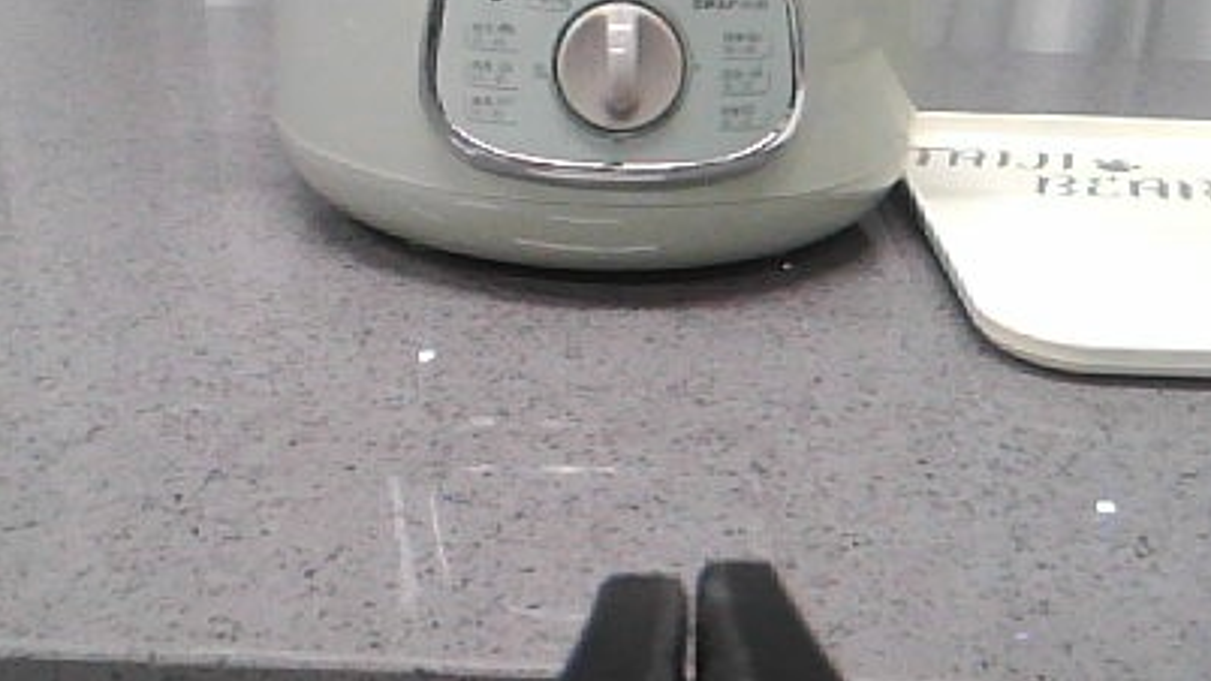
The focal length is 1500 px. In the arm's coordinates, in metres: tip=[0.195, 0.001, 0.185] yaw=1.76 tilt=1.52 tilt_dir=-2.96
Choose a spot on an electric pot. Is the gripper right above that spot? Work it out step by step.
Electric pot: pixel (610, 46)
Where the gripper would land: below the image
Error right in the image: about -0.011 m
Error up in the image: about 0.334 m
Image right, in the arm's axes = (cos(yaw), sin(yaw)) = (cos(1.76), sin(1.76)) = (-0.188, 0.982)
Image up, in the arm's axes = (-sin(yaw), cos(yaw)) = (-0.982, -0.188)
Move = error right * image right + error up * image up = -0.011 * (-0.188, 0.982) + 0.334 * (-0.982, -0.188) = (-0.326, -0.074) m
New position = tip + move = (0.195, 0.001) + (-0.326, -0.074) = (-0.131, -0.073) m
Length of the move = sqrt((-0.326)^2 + (-0.074)^2) = 0.334 m
Lined up (within 0.02 m)? 0.334 >= 0.02, so no
